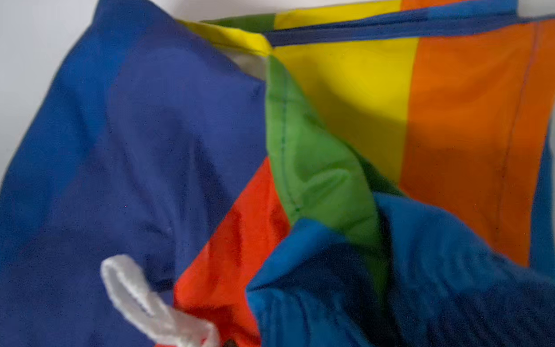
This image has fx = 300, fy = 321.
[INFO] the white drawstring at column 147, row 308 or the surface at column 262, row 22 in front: white drawstring at column 147, row 308
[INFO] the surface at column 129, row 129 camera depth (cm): 12.5
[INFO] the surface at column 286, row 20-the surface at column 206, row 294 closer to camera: surface at column 206, row 294
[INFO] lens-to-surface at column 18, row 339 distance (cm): 13.1
